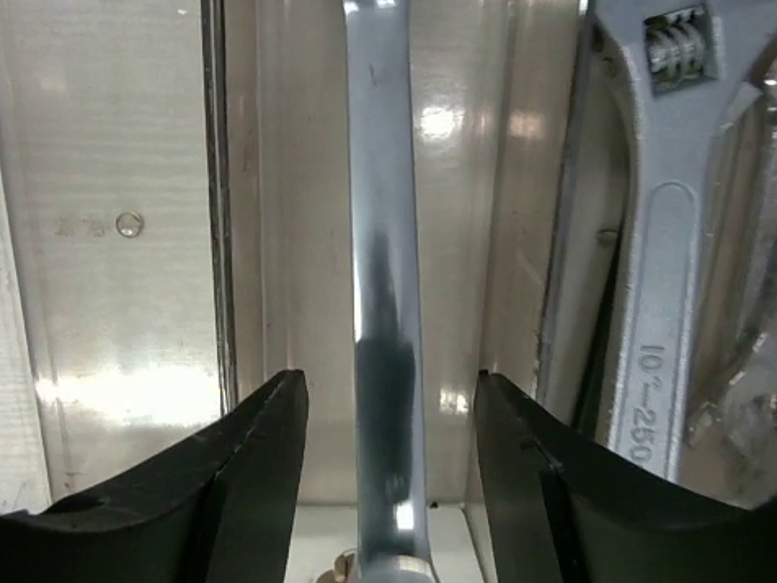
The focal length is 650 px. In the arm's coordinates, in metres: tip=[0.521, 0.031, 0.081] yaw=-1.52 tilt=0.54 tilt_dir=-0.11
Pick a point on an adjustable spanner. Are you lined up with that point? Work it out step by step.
Adjustable spanner: pixel (663, 249)
Where the gripper would land: (382, 356)
Gap right in the picture: about 0.079 m
Gap up in the picture: about 0.022 m
Picture right, in the arm's axes = (cos(yaw), sin(yaw)) = (cos(-1.52), sin(-1.52)) = (0.051, -0.999)
Picture up, in the arm's axes = (-sin(yaw), cos(yaw)) = (0.999, 0.051)
Move = gap right * picture right + gap up * picture up = 0.079 * (0.051, -0.999) + 0.022 * (0.999, 0.051) = (0.026, -0.078) m
New position = tip + move = (0.521, 0.031) + (0.026, -0.078) = (0.547, -0.047) m
Distance to move = sqrt(0.026^2 + (-0.078)^2) = 0.082 m
Lined up (within 0.02 m)? 0.082 >= 0.02, so no
